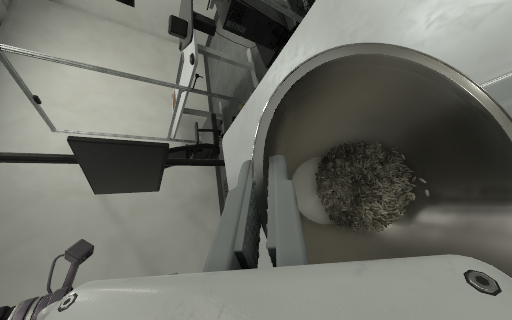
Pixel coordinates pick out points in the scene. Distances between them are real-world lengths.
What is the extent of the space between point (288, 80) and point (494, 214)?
0.18 meters

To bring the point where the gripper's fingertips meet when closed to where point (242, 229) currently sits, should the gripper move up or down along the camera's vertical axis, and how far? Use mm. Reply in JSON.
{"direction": "down", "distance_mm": 29}

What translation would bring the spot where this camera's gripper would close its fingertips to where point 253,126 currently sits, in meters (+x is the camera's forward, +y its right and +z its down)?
(0.534, -0.018, -0.124)

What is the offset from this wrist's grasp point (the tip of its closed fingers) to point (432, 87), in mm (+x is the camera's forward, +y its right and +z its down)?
(8, 140, -60)

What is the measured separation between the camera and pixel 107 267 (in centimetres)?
195.1

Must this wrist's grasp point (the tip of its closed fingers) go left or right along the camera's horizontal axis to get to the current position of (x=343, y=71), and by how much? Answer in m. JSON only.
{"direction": "right", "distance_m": 0.066}

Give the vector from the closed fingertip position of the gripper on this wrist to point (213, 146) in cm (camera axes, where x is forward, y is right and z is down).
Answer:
(178.6, -45.7, -14.2)

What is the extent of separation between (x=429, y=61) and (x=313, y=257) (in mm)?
189

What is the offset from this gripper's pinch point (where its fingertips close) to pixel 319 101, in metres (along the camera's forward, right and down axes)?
(0.039, 0.056, -0.059)

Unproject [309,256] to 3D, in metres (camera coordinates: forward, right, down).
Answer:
(0.166, 0.049, 0.088)

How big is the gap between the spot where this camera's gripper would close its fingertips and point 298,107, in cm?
6.5

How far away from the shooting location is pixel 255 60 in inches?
85.80

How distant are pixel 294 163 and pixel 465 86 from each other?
15.7 cm

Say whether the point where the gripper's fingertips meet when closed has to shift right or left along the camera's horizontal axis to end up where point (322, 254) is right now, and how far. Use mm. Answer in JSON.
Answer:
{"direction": "right", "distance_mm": 57}

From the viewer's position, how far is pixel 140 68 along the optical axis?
3.07m

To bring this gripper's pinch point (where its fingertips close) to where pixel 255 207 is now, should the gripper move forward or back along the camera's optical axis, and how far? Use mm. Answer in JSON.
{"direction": "back", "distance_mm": 49}

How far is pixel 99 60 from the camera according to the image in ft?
9.12

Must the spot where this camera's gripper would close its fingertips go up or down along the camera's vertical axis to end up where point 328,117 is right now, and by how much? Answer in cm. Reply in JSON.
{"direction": "up", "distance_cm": 4.8}

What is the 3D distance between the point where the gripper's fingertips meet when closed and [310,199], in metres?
0.11

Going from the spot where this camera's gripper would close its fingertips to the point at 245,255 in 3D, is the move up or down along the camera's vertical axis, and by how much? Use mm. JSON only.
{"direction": "down", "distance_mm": 36}
